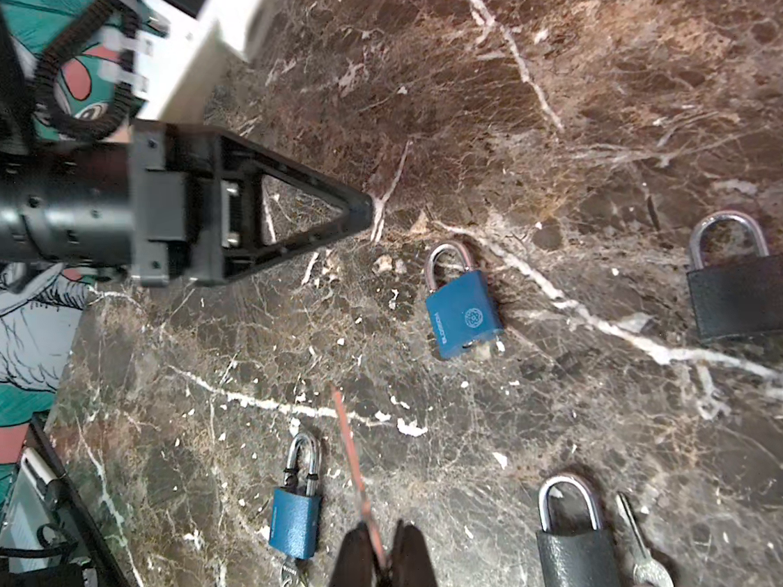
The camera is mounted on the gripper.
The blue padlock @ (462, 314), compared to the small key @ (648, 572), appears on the left side in the image.
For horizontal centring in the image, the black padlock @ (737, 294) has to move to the left.
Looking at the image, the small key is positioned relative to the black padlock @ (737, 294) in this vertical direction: down.
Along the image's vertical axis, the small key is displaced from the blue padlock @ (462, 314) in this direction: down.
